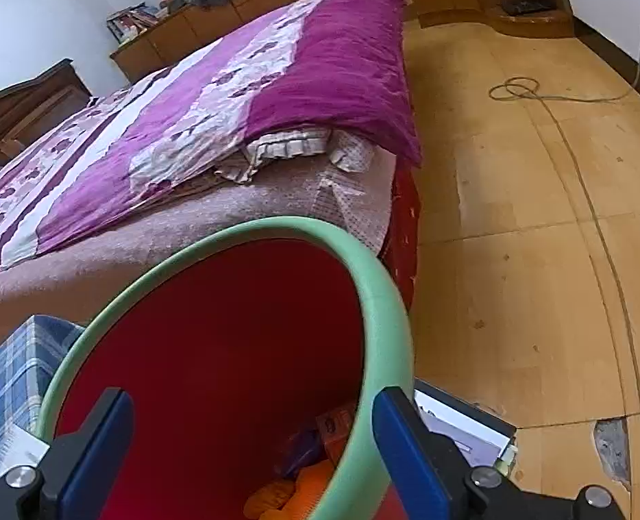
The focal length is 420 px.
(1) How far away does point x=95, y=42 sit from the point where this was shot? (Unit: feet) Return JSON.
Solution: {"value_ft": 9.1}
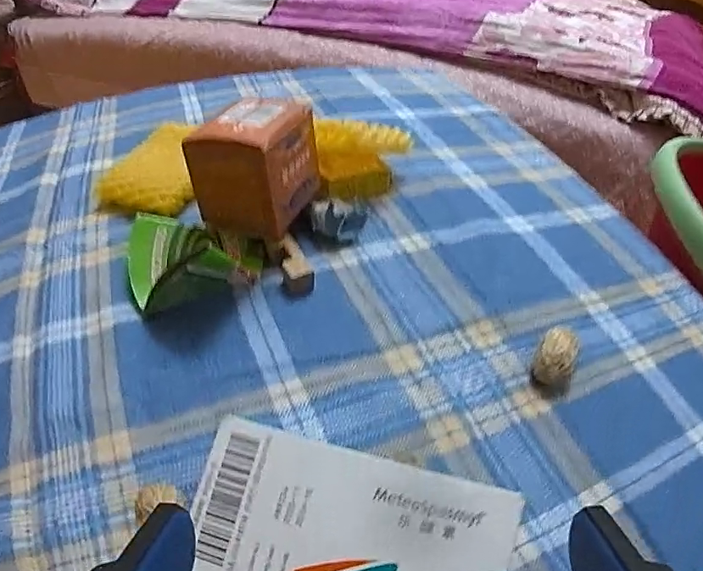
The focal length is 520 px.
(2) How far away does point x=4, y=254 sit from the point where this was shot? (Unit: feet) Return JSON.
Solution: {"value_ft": 0.8}
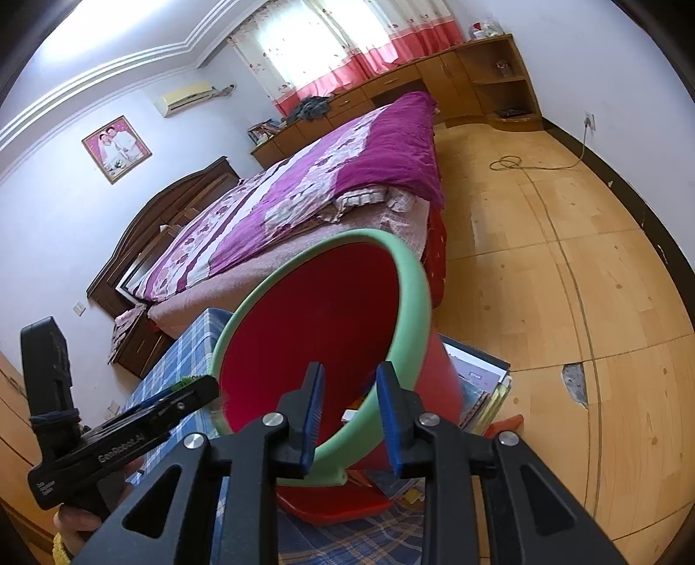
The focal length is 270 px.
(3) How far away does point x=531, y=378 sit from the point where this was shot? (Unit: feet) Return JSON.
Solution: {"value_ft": 1.8}
